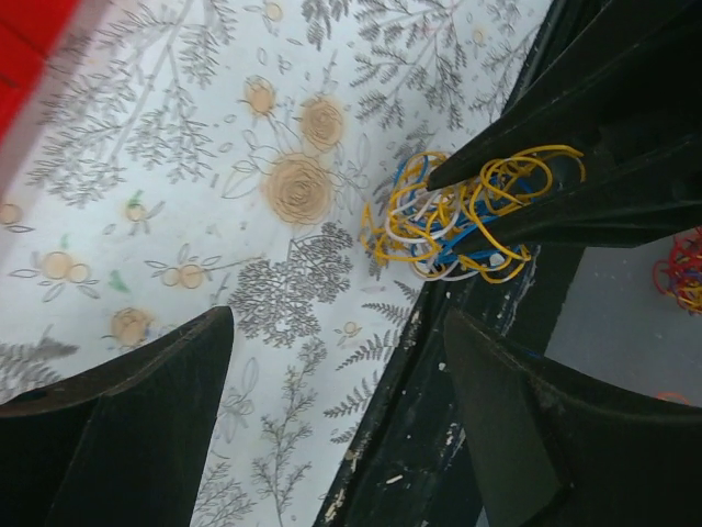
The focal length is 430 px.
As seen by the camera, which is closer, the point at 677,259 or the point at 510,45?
the point at 510,45

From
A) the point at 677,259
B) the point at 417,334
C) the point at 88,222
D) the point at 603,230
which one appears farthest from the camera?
the point at 677,259

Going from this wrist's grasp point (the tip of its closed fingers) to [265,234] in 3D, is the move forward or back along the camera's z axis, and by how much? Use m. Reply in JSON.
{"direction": "forward", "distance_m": 0.095}

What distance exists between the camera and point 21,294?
195 mm

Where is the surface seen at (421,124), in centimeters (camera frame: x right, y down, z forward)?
(5.3, -9.4, 28.4)

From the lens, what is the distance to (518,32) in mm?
315

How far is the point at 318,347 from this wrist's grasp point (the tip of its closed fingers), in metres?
0.120

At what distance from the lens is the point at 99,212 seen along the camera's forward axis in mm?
206

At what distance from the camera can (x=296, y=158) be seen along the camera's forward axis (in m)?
0.248

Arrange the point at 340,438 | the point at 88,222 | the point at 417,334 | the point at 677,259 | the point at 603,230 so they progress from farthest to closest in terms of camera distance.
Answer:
the point at 677,259 → the point at 417,334 → the point at 340,438 → the point at 88,222 → the point at 603,230

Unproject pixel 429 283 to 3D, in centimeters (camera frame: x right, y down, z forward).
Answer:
(6.1, 1.1, 30.4)

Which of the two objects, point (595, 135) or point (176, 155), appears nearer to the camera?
point (595, 135)

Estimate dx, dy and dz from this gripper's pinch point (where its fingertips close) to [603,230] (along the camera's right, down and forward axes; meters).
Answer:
(0.107, -0.033, 0.023)

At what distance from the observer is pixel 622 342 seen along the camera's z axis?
1.337 feet

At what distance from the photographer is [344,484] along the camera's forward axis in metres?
0.294

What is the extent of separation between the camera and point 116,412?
2.89 inches

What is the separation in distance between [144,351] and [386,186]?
20.4 centimetres

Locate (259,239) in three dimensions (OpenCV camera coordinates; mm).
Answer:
(-47, -16, 243)

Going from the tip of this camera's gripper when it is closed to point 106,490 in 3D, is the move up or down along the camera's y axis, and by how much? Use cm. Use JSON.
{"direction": "down", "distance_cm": 1.9}

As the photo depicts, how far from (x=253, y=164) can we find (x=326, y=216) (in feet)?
0.171

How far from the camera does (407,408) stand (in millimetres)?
306

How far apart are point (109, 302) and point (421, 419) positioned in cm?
22.0

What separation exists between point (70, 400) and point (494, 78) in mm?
325

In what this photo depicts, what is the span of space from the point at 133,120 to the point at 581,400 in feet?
0.720

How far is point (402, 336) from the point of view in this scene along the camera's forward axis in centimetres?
29.8

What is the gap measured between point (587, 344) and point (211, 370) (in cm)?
36.8

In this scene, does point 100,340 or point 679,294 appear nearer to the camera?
point 100,340
